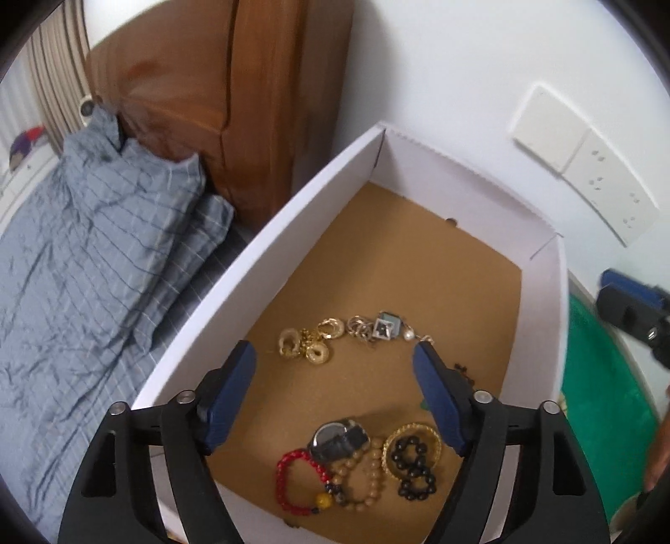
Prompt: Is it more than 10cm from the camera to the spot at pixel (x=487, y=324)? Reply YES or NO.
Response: YES

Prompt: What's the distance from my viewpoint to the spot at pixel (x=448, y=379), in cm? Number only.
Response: 8.3

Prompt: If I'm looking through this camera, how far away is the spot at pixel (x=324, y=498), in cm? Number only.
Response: 17.7

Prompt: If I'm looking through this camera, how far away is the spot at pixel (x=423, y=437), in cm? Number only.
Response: 22.0

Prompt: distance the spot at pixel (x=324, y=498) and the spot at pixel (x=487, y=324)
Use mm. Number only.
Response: 278

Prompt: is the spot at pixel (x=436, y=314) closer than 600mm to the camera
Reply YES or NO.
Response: YES

